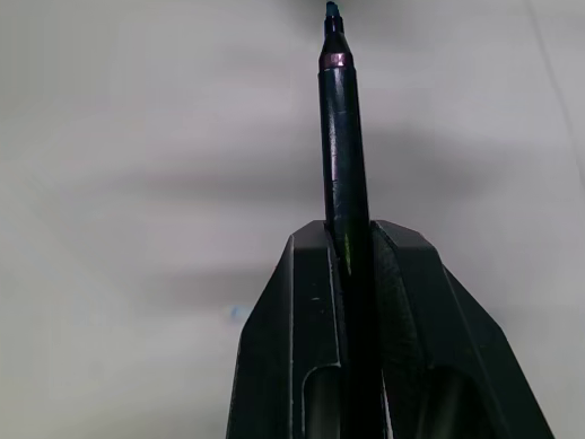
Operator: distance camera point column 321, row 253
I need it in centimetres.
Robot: approximately 7.8 centimetres
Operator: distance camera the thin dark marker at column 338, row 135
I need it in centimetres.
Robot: approximately 9.7 centimetres
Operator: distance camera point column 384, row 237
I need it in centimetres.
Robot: approximately 8.3 centimetres
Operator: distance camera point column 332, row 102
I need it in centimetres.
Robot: approximately 9.9 centimetres
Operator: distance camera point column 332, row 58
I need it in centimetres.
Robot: approximately 10.1 centimetres
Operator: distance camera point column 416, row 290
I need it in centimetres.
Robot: approximately 6.7 centimetres
